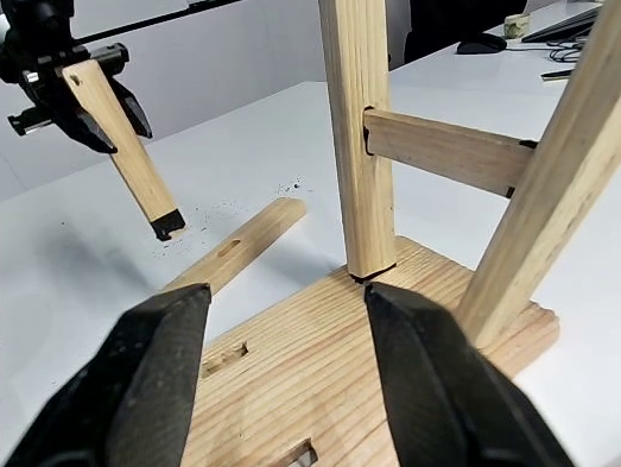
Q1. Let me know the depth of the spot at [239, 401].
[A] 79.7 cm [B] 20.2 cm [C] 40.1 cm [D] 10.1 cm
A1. [B]

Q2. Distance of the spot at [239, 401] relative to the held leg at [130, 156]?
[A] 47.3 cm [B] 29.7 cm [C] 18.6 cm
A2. [C]

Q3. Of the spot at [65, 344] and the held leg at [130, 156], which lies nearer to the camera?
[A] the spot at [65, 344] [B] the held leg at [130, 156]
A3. [B]

